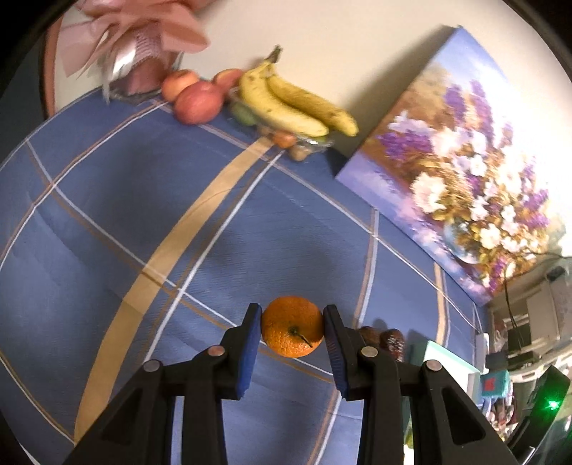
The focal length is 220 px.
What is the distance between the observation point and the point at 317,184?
33.7 cm

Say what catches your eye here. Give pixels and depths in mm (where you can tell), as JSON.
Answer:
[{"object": "pink bouquet", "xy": [139, 61]}, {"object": "flower painting", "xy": [461, 200], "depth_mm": 315}]

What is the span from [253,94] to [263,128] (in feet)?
0.213

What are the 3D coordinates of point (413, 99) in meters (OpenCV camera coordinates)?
(0.194, -0.236, 0.237)

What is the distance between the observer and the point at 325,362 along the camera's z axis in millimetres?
218

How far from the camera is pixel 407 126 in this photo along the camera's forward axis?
27.1 centimetres

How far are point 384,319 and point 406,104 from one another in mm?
329

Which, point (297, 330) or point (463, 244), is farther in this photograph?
point (463, 244)

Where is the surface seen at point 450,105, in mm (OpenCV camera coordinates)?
(257, -233, 218)

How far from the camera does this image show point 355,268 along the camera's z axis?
0.292 meters

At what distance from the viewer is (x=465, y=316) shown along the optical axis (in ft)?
1.335

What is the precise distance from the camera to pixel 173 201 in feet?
0.720

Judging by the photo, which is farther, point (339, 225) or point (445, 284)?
point (445, 284)

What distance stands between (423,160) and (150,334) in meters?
0.442

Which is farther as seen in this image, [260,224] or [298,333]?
[260,224]

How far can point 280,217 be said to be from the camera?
0.897 ft

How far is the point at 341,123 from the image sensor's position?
0.984 feet

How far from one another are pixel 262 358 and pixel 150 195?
21.5 centimetres
